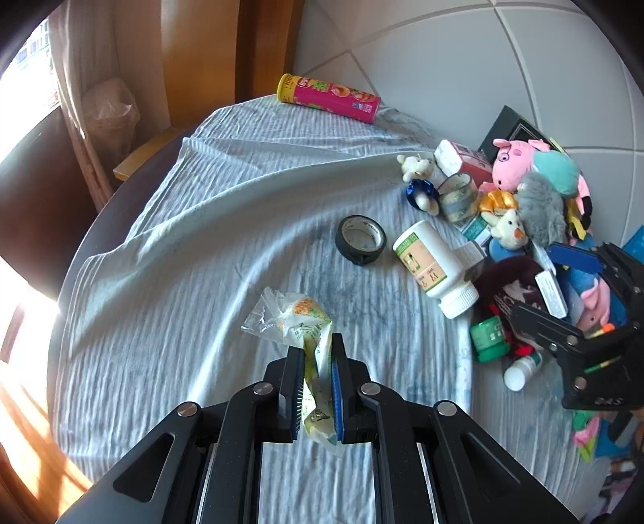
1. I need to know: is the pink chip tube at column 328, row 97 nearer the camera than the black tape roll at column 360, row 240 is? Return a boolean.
False
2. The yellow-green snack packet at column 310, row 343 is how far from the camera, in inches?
Close to 4.0 inches.
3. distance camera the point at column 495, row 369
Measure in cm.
Its depth is about 23.1 centimeters.
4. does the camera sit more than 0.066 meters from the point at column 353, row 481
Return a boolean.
True
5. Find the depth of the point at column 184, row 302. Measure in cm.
I'd say 21.4 centimeters.
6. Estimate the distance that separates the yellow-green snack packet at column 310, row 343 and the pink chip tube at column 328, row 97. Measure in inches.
Somewhere around 19.3 inches.
